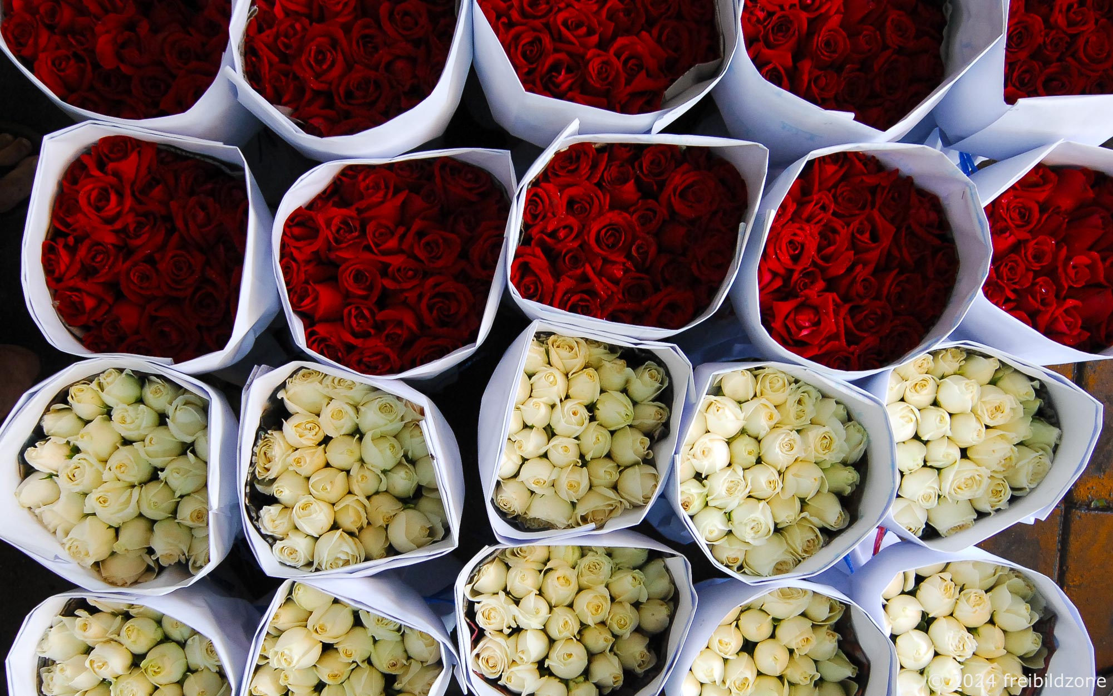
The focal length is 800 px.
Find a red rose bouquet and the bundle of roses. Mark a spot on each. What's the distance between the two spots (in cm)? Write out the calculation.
Red rose bouquet: at (630, 233), depth: about 74.7 cm
Bundle of roses: at (862, 257), depth: about 75.3 cm
Difference in the image plane: about 22.1 cm
Depth difference = 75.3 - 74.7 = 0.6 cm
Straight-line distance = sqrt(difference in the image plane^2 + depth difference^2) = sqrt(22.1^2 + 0.6^2) = 22.1 cm
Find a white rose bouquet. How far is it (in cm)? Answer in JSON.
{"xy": [121, 474], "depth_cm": 75.5}
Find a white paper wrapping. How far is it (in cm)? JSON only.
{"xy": [926, 178], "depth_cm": 77.5}
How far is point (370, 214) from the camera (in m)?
0.73
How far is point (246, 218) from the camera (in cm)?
75.1
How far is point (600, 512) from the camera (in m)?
0.75
